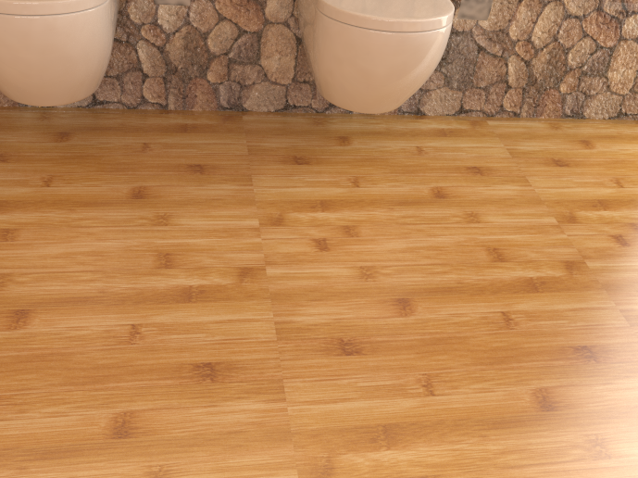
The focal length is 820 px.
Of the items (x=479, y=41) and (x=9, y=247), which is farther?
(x=479, y=41)

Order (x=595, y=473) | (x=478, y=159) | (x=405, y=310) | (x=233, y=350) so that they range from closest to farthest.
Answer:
(x=595, y=473)
(x=233, y=350)
(x=405, y=310)
(x=478, y=159)

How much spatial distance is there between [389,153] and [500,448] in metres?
1.19

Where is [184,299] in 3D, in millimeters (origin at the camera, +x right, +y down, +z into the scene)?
(-298, 135, 1851)

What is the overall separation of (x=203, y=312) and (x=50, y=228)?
1.63 feet

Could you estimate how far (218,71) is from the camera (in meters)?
2.56

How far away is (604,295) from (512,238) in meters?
0.30

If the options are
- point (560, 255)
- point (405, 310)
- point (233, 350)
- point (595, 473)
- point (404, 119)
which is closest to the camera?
point (595, 473)

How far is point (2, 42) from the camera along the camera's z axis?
6.36ft

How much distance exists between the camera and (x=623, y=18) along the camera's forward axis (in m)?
2.65

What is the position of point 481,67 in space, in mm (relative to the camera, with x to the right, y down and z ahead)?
(535, -567, 2680)

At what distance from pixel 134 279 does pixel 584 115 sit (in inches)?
68.1

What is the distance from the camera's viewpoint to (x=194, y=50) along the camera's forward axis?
99.0 inches

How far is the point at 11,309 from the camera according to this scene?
5.83ft

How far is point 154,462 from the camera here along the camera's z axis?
4.81ft

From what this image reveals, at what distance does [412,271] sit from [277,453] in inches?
26.3

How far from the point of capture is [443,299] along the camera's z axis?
1.93 meters

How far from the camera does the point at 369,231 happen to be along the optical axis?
7.05 feet

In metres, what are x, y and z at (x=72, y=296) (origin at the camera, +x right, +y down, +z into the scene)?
(-0.54, 0.13, 1.83)

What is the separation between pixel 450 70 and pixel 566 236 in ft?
2.48

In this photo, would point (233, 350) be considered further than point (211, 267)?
No

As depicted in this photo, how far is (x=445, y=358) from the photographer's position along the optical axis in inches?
69.0

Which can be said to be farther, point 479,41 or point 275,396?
point 479,41
